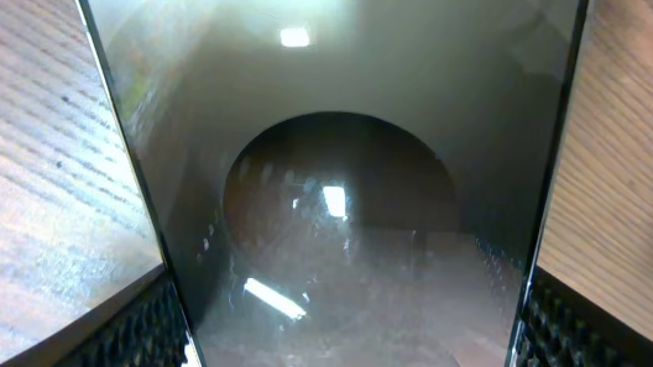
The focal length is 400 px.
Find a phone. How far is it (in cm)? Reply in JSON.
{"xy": [338, 58], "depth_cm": 6.6}
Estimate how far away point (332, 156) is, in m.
0.07
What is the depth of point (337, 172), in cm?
7.6
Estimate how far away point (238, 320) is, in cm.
8.9
